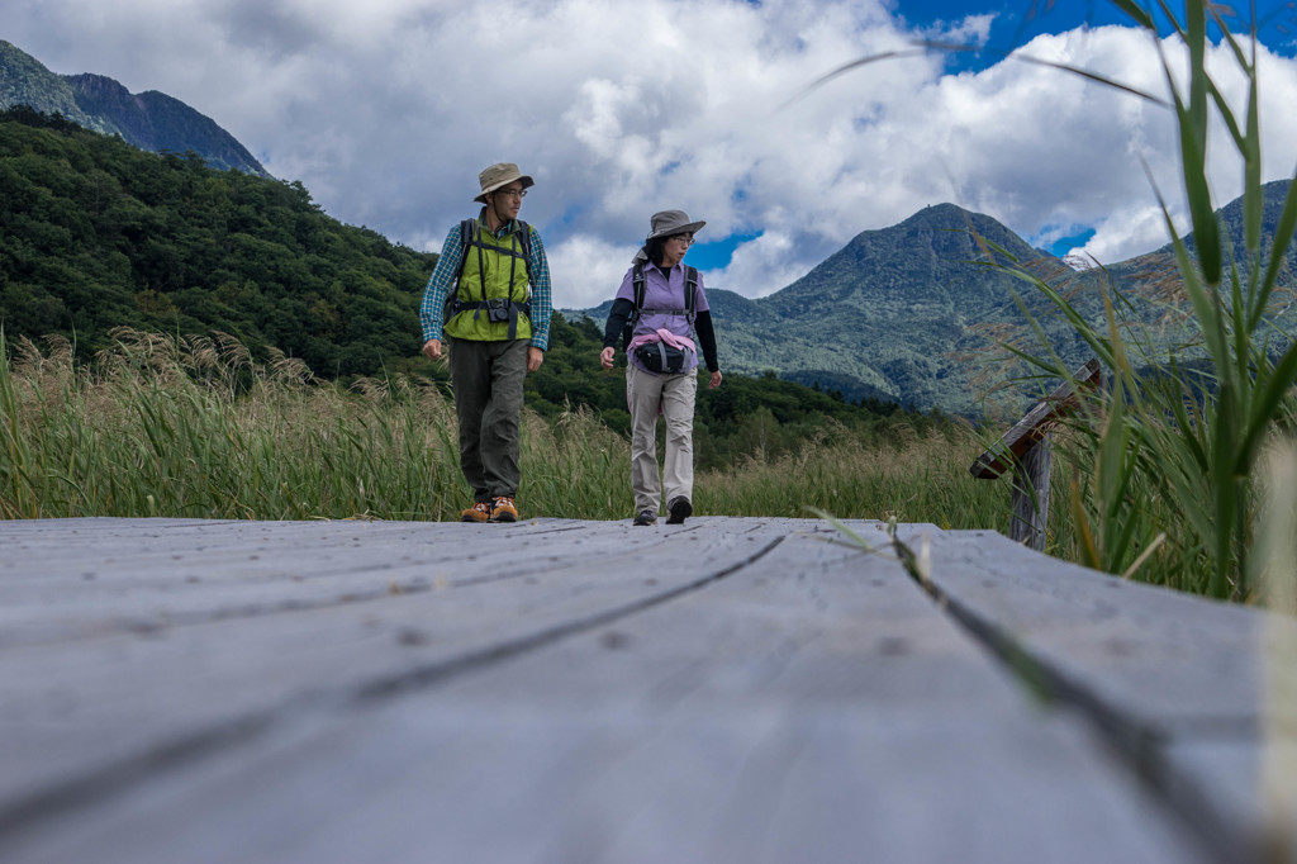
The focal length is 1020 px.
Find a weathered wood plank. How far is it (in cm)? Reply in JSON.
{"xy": [1034, 425], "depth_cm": 412.0}
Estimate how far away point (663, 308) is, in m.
5.354
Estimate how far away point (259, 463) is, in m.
5.424
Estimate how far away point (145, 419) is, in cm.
520.2
